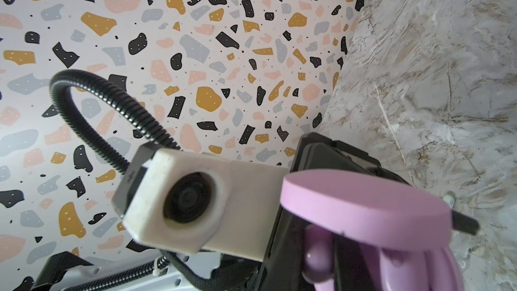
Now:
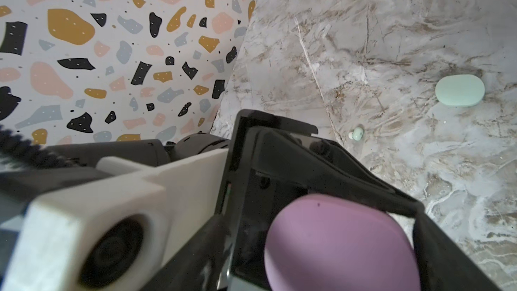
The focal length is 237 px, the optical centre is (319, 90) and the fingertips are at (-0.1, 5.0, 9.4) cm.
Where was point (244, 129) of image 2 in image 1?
[303, 147]
